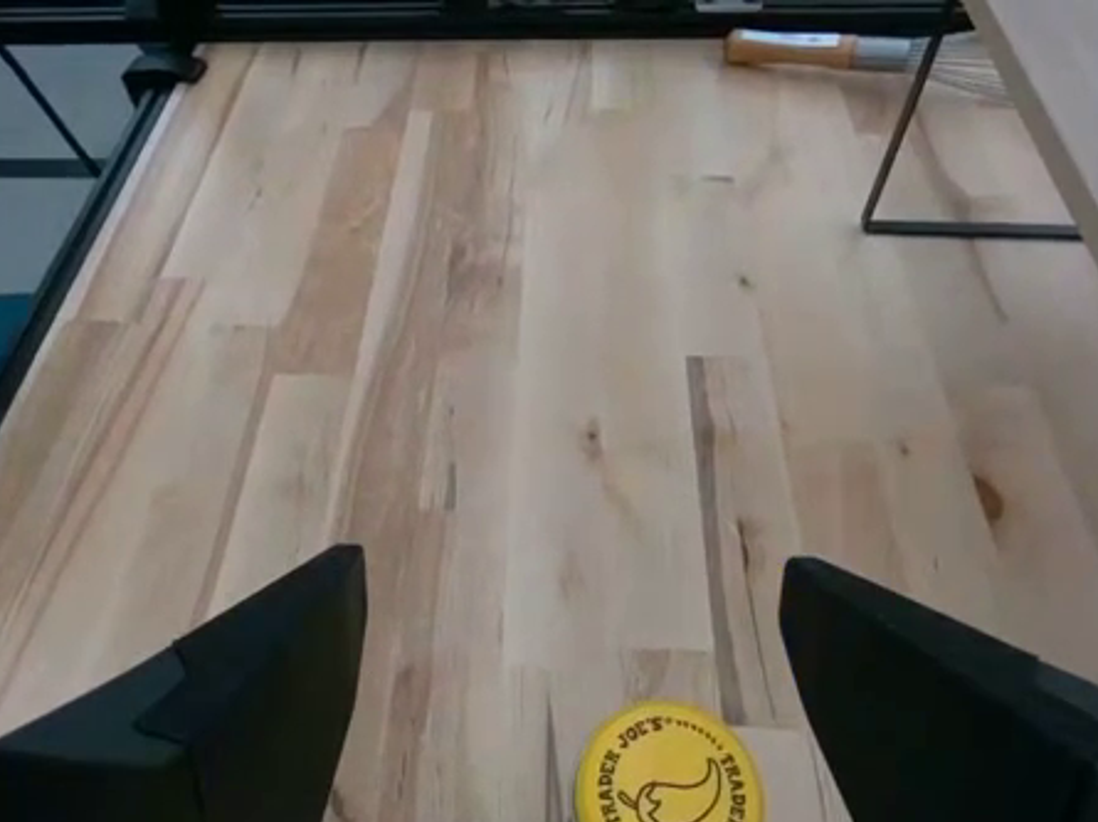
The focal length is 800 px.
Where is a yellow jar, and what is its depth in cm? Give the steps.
Position in the image: (667, 796)
Endpoints: (573, 794), (763, 794)
Apparent size = 763 - 573 = 190 px
Actual size ≈ 4.9 cm
Depth = focal length * actual size / apparent size = 800 * 4.9 / 190 = 20.6 cm
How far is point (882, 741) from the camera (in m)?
0.08
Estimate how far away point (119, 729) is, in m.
0.06
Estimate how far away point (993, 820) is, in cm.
6.8
